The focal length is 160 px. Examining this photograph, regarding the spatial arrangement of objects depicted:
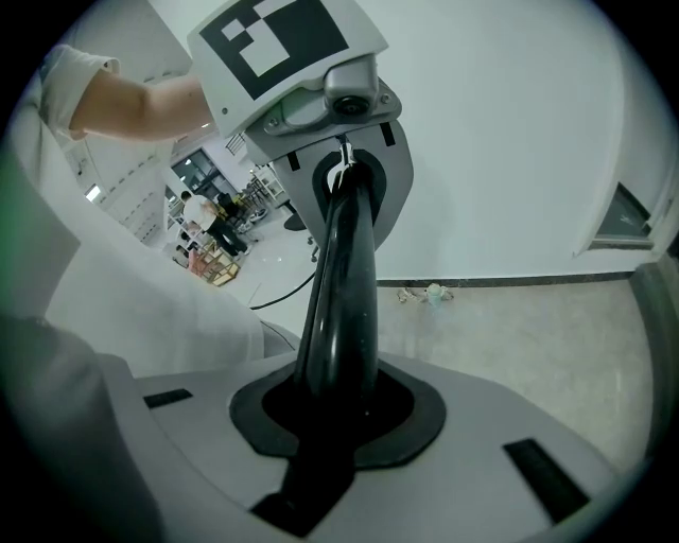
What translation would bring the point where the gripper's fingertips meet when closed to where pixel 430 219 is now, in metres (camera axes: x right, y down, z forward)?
(0.388, -0.272, 0.529)

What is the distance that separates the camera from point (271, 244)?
2682mm

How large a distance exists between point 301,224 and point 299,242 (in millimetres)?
821

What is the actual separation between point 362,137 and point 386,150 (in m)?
0.02

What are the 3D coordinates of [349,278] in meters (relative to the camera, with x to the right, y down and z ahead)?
(0.003, 0.005, 0.081)

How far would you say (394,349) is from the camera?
859 mm

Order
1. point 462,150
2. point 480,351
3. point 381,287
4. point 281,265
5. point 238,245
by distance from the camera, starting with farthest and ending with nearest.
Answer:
point 238,245
point 281,265
point 381,287
point 480,351
point 462,150

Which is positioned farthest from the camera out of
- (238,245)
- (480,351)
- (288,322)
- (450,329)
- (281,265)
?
(238,245)

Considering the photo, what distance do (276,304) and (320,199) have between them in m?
1.71

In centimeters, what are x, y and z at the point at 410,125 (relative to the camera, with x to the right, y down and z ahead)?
(21.2, -45.5, 38.5)

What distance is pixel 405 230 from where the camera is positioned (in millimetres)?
730

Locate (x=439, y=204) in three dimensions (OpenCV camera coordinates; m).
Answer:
(0.391, -0.263, 0.566)

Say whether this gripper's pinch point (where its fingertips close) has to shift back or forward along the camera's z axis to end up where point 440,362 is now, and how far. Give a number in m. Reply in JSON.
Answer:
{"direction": "forward", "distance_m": 0.591}

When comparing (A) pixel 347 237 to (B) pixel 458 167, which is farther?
(B) pixel 458 167

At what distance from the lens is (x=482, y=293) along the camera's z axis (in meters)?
0.79

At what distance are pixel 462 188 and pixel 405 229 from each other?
0.30 meters

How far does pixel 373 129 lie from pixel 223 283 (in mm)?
3578

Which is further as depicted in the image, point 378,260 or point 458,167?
point 378,260

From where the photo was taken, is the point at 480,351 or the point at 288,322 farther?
the point at 288,322

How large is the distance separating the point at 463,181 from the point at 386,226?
0.60 meters

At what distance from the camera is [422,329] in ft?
2.81

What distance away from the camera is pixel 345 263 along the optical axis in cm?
8.5

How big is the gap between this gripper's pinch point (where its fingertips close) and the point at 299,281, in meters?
1.65

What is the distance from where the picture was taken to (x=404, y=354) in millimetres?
815

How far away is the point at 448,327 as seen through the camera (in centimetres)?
79.2

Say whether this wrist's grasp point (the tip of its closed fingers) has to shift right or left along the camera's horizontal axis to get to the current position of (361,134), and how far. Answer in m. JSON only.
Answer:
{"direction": "right", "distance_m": 0.019}

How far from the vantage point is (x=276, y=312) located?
1.55m
